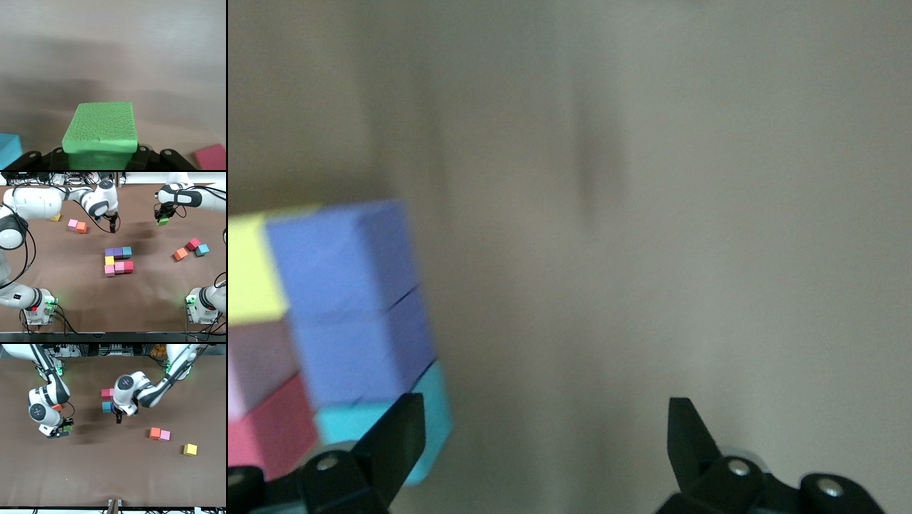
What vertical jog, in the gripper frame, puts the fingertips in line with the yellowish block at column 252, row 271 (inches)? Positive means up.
+1.9
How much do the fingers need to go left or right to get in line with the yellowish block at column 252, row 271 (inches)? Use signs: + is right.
-7.2
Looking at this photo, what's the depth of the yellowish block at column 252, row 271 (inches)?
9.7
